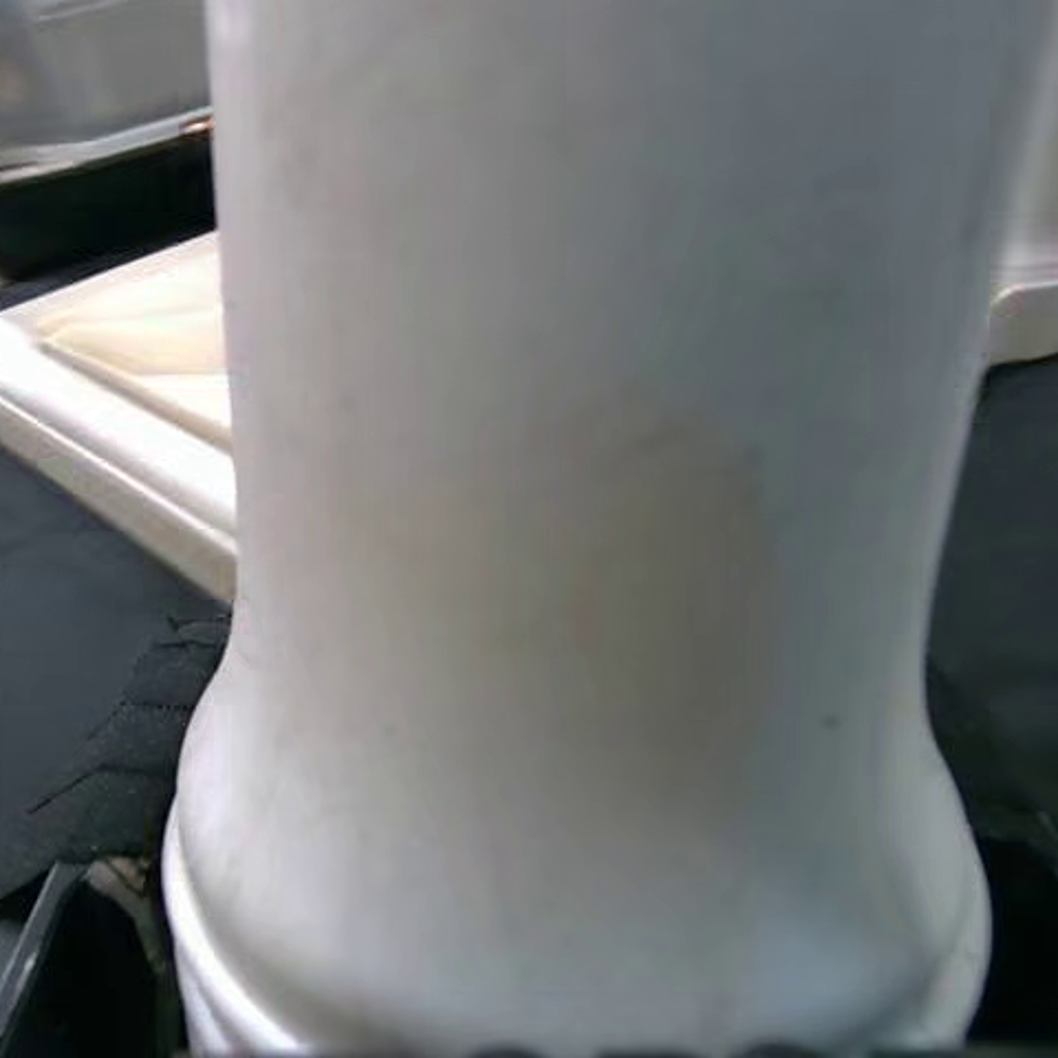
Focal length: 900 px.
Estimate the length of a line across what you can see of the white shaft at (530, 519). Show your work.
True size ≈ 4.7 cm
Endpoints: (238, 504), (938, 542)
Size in pixels = sqrt((938 - 238)^2 + (542 - 504)^2) = 701 px
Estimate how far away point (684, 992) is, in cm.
5.6
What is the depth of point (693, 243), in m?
0.047
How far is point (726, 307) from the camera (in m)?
0.048
